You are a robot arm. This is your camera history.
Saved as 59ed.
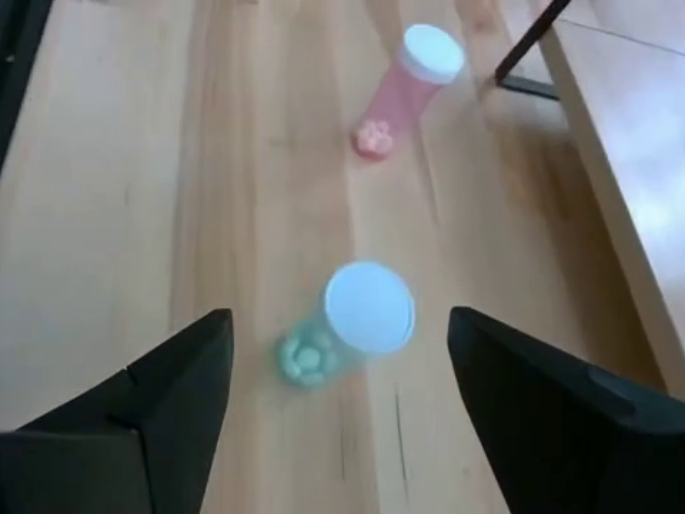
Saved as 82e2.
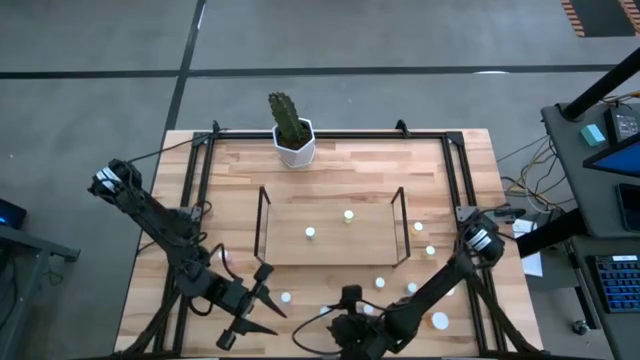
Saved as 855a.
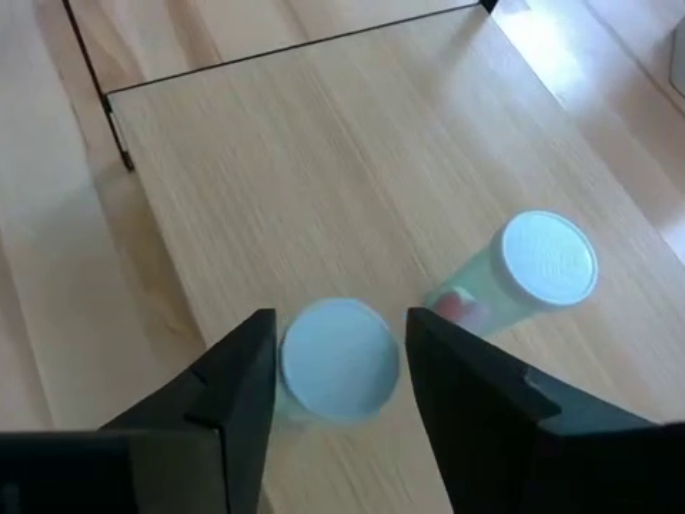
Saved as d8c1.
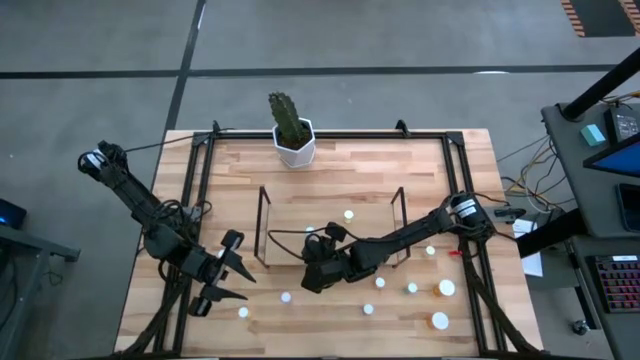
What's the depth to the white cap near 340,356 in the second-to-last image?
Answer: ~10 centimetres
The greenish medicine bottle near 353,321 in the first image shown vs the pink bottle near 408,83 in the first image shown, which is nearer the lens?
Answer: the greenish medicine bottle
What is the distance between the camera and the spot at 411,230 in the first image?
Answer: ~22 centimetres
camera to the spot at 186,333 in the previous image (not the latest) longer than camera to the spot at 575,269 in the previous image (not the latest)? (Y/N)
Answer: Y
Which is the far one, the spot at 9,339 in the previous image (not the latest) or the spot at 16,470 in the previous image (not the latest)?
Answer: the spot at 9,339 in the previous image (not the latest)
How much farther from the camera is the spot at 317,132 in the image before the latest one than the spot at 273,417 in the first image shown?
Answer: 4 centimetres
